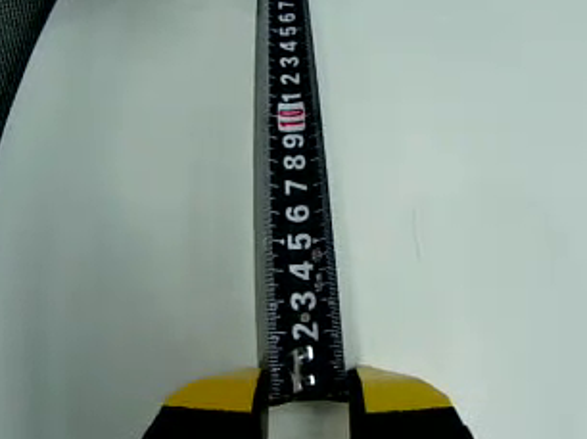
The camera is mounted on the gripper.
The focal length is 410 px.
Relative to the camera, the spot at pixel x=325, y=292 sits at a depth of 13 cm.
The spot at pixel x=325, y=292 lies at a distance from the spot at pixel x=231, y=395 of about 5 cm.
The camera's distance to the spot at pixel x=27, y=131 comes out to 17 cm.
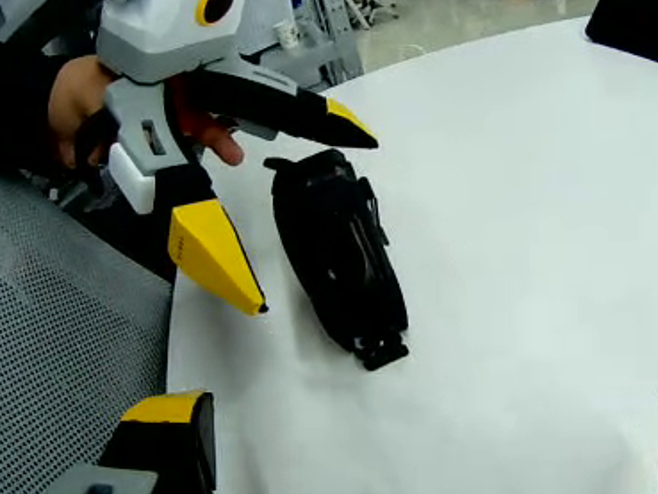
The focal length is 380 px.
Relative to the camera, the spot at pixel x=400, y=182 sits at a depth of 29 cm.
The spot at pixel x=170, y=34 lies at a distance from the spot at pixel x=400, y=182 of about 20 cm.
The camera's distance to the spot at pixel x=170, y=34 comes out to 15 cm.
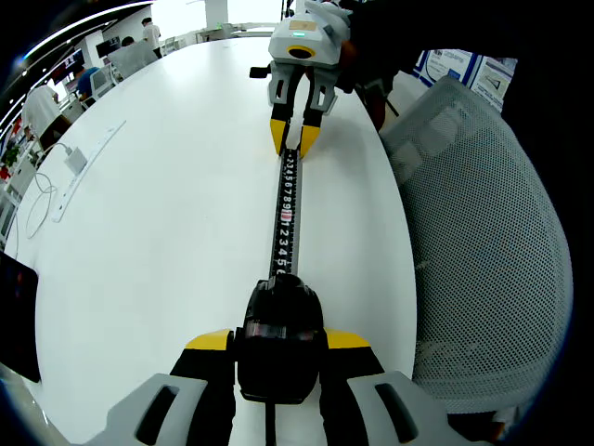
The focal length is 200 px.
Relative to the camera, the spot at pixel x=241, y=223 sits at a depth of 21 cm.
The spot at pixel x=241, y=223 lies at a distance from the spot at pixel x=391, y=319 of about 19 cm.
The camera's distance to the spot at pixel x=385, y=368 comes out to 15 cm.
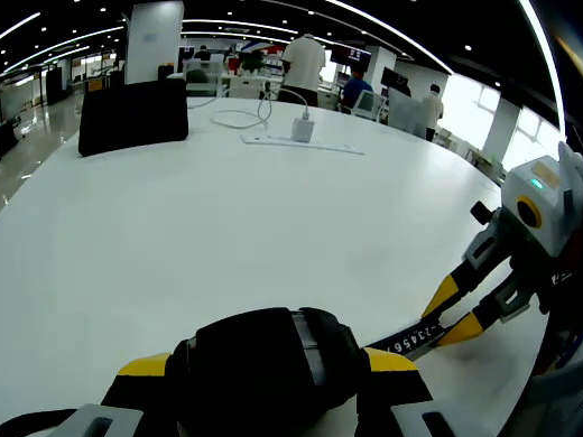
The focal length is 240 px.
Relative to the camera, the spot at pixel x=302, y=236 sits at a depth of 25 cm.
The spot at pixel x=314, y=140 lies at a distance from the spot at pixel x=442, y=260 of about 39 cm.
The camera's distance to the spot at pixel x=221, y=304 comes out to 16 cm.
